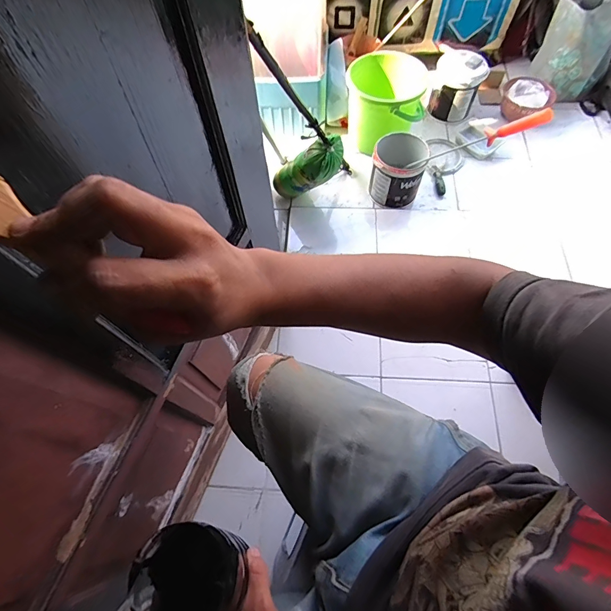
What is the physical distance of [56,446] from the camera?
1.242ft

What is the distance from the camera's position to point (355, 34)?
1.586 metres

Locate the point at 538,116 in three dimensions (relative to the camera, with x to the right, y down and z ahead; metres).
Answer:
(0.537, -0.436, 0.855)

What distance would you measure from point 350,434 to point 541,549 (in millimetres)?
226

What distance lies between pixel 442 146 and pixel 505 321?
53.95 inches

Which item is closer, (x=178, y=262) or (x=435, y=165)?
(x=178, y=262)

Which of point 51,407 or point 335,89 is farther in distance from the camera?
point 335,89

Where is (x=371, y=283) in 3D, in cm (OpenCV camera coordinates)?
(5.0, -1.6, 28.2)

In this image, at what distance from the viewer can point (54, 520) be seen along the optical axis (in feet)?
1.359

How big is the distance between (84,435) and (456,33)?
1.935 m

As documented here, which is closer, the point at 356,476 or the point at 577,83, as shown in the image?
the point at 356,476

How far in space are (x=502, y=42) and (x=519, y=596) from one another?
203.4cm

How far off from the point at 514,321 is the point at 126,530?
632mm

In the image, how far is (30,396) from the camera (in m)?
0.326

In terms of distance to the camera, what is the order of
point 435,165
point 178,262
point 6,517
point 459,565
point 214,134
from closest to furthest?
point 178,262
point 459,565
point 6,517
point 214,134
point 435,165

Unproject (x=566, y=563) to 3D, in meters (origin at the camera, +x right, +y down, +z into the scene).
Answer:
(0.152, 0.150, 0.215)

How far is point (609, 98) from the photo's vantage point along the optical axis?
4.948 ft

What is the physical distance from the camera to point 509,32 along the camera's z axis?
1.576m

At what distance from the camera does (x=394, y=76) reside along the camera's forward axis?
1.383m

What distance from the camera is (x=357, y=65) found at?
1368mm

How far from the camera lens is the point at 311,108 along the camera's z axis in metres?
1.375

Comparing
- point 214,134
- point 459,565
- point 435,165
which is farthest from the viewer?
point 435,165

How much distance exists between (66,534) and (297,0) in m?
1.492
